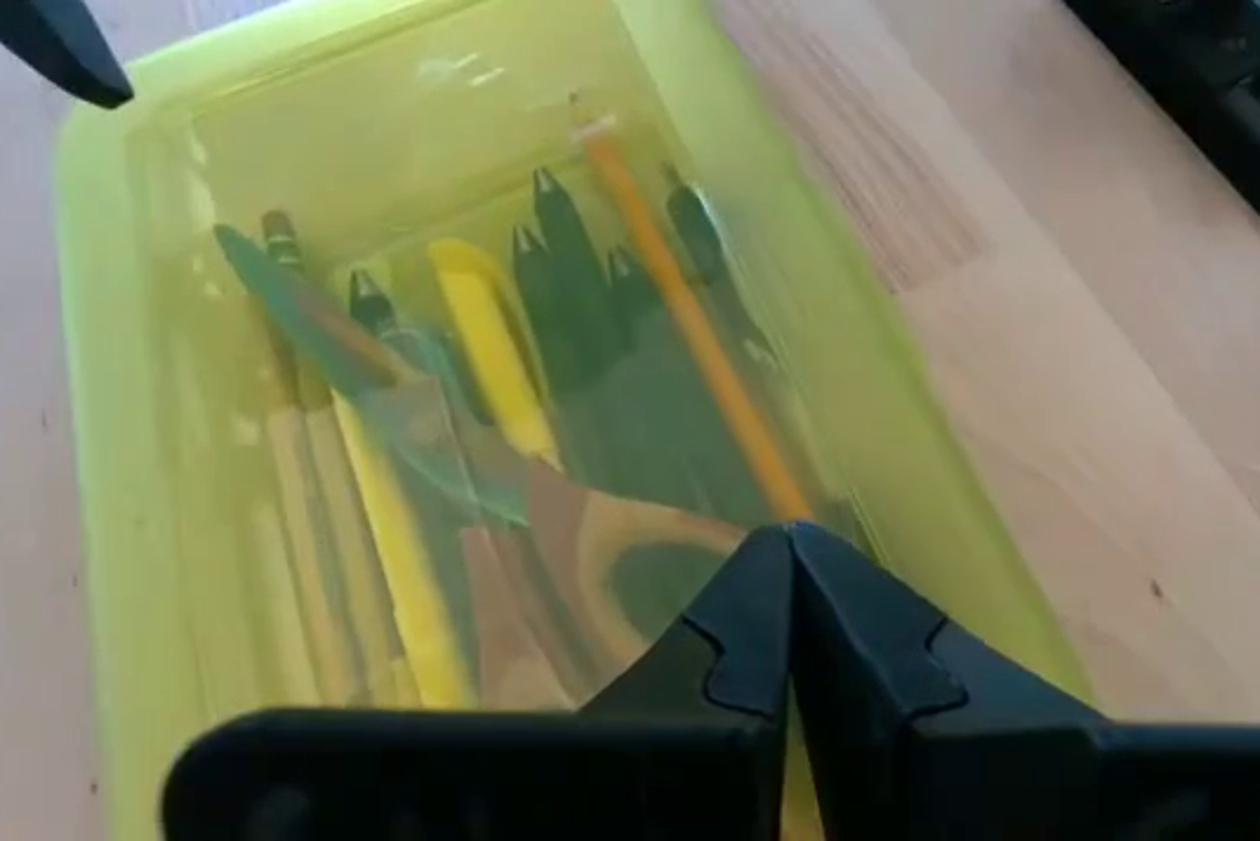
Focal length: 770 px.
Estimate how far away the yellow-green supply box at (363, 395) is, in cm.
18.3
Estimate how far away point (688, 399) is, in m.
0.17
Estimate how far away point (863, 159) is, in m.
0.19
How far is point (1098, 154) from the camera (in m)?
0.19
